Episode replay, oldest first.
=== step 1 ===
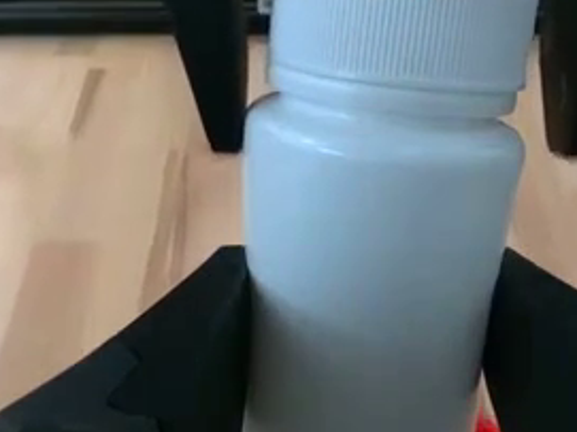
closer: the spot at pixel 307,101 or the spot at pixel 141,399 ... the spot at pixel 141,399
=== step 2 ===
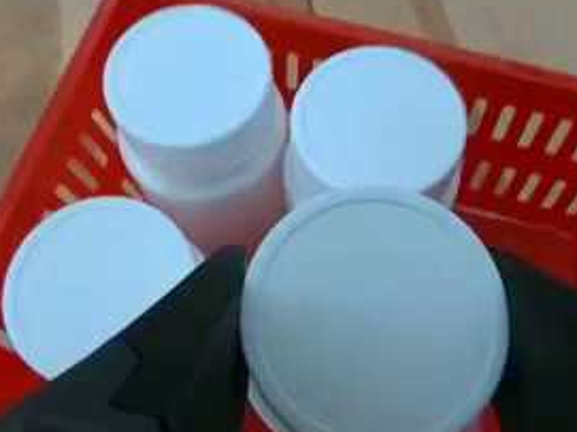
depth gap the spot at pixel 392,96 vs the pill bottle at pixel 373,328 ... 2in
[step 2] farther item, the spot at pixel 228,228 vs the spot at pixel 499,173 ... the spot at pixel 499,173
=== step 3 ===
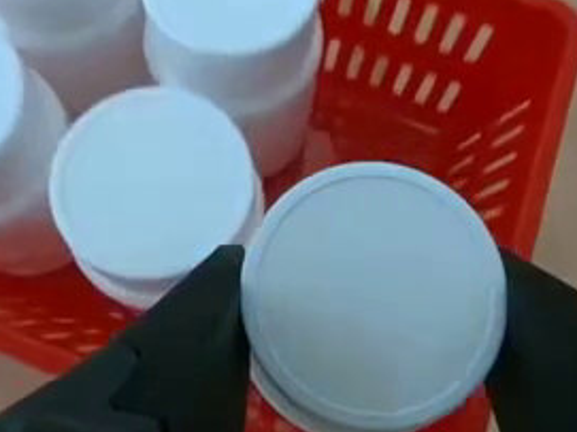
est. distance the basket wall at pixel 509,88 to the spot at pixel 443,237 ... 3in
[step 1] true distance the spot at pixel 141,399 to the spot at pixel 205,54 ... 2in
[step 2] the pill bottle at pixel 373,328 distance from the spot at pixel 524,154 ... 4in
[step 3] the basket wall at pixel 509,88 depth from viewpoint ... 7in
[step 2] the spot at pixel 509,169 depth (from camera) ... 7in
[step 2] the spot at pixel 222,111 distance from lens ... 6in
